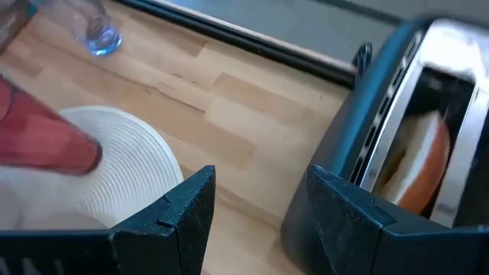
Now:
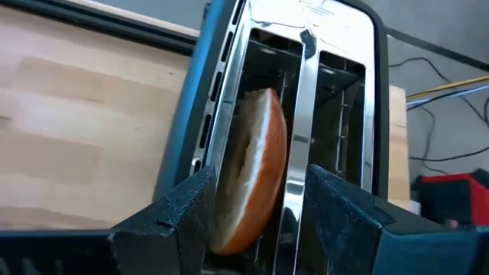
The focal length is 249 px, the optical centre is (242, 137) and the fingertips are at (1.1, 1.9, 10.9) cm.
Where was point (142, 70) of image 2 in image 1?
[300, 93]
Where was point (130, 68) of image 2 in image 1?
[290, 89]
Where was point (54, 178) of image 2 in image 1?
[220, 158]
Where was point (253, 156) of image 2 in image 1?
[412, 164]
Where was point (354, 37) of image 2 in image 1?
out of view
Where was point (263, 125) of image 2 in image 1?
[424, 142]
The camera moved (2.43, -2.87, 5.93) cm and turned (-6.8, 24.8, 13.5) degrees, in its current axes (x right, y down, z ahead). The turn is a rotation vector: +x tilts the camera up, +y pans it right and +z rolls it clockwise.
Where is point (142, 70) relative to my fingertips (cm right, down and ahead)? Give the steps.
Match in image 1: (300, 93)
Lens distortion: small
With the camera's turn undone = (300, 93) rotated by (6.8, -24.8, -13.5) degrees = (175, 62)
Disparity in x = 175 - 142 = 33 px
Pixels from centre = 175 - 242 = -67 px
Depth = (focal length * move right - pixels from centre * move ahead) / disparity = (249 * 2.43 - (-67) * 5.93) / 33 = (605.07 - (-397.31)) / 33 = 1002.38 / 33 = 30.4 cm
Right of the camera = (x - centre x) * depth / focal length = (142 - 242) * 30.4 / 249 = -12.2 cm
Down from the camera = (y - centre y) * depth / focal length = (70 - 137) * 30.4 / 249 = -8.2 cm
Offset = (right, down, depth) - fingertips = (-12.2, -8.2, 30.4) - (1.1, 1.9, 10.9) = (-13.3, -10.1, 19.5) cm
Between the fingers? no
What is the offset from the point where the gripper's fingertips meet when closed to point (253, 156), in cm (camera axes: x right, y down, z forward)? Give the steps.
Match in image 1: (412, 164)
Lens distortion: small
With the camera's turn undone = (412, 164) rotated by (6.8, -24.8, -13.5) degrees = (283, 110)
Disparity in y = 110 - 156 = -46 px
Pixels from centre = 110 - 137 = -27 px
Depth = (focal length * move down - pixels from centre * move ahead) / disparity = (249 * (-2.87) - (-27) * 5.93) / (-46) = (-714.63 - (-160.11)) / (-46) = -554.52 / (-46) = 12.1 cm
Right of the camera = (x - centre x) * depth / focal length = (253 - 242) * 12.1 / 249 = 0.5 cm
Down from the camera = (y - centre y) * depth / focal length = (156 - 137) * 12.1 / 249 = 0.9 cm
Offset = (right, down, depth) - fingertips = (0.5, 0.9, 12.1) - (1.1, 1.9, 10.9) = (-0.6, -1.0, 1.2) cm
Between the fingers? maybe
